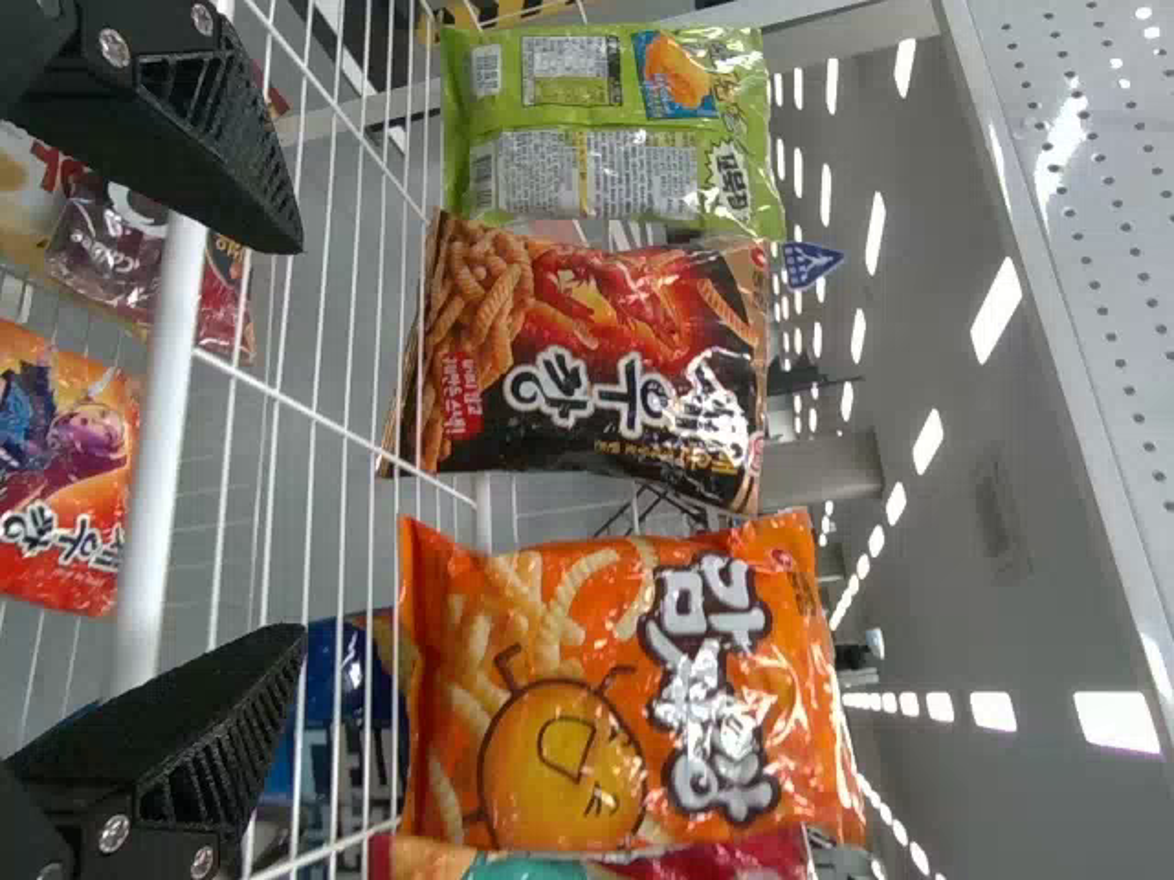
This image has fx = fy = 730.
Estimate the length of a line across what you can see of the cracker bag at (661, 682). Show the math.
Real span ≈ 21.4 cm
Edges: (409, 687), (832, 679)
Span in the image = √((832 - 409)² + (687 - 679)²) = 423 px
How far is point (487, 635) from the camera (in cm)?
33.0
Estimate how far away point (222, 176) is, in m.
0.125
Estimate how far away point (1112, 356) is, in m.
0.395
